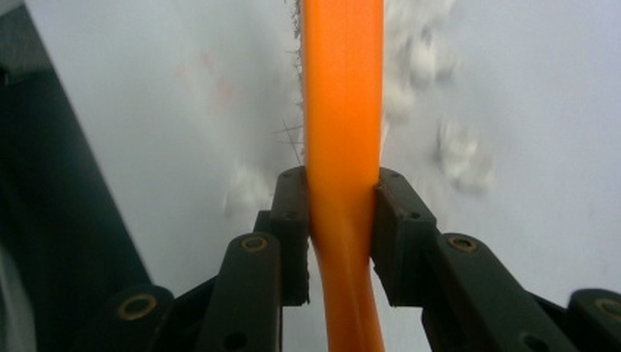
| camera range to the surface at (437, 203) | 218 millimeters |
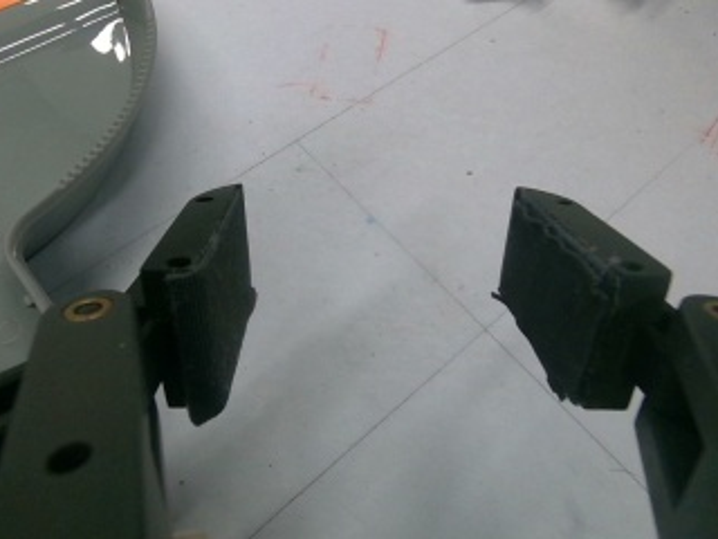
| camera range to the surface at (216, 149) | 173 millimeters |
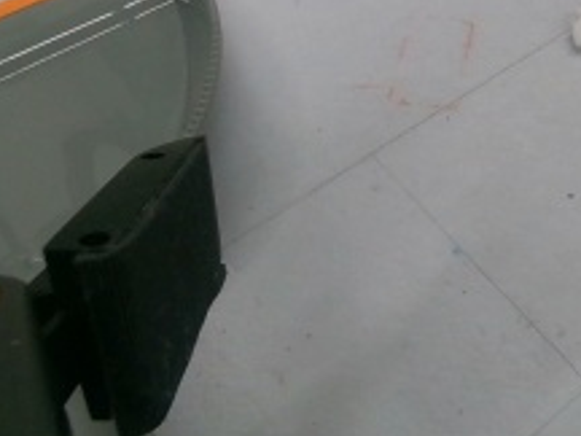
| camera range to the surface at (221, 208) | 183 millimeters |
